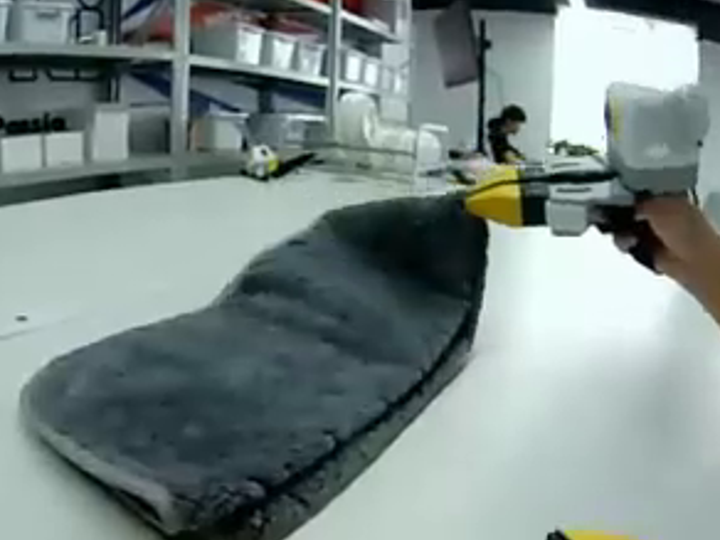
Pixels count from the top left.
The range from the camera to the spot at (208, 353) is 11.6 inches.
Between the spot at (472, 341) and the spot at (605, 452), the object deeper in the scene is the spot at (472, 341).
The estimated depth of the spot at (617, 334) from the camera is 18.7 inches.
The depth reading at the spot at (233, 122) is 122.2 inches.
